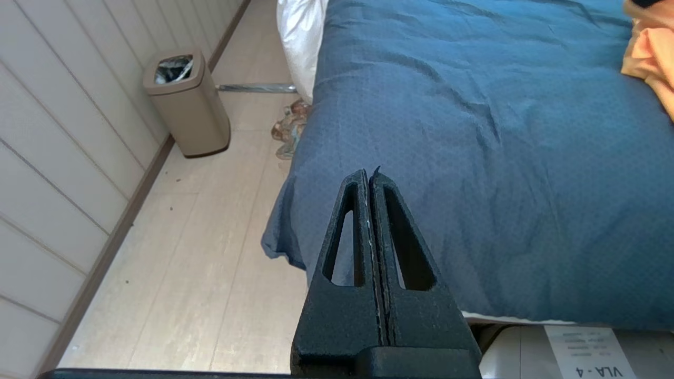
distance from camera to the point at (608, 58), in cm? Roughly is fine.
43 cm.
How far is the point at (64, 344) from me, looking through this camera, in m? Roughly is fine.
0.90 m.
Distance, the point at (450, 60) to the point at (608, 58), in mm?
198 mm.
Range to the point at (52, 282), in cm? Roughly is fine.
88 cm.
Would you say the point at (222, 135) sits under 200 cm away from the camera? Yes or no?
Yes.
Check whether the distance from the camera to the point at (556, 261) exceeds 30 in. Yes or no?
No.
